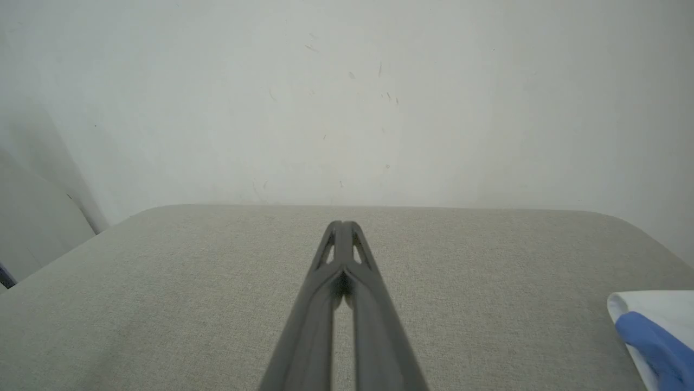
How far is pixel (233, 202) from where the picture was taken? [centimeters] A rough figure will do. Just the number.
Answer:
85
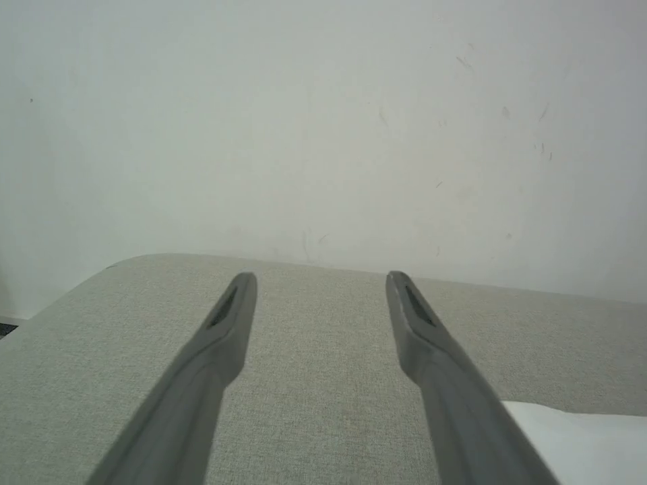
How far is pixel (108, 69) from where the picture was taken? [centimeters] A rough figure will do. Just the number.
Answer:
58
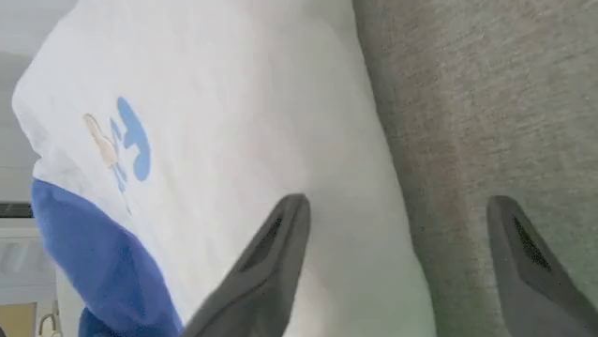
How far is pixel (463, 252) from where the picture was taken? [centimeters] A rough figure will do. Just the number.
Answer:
12
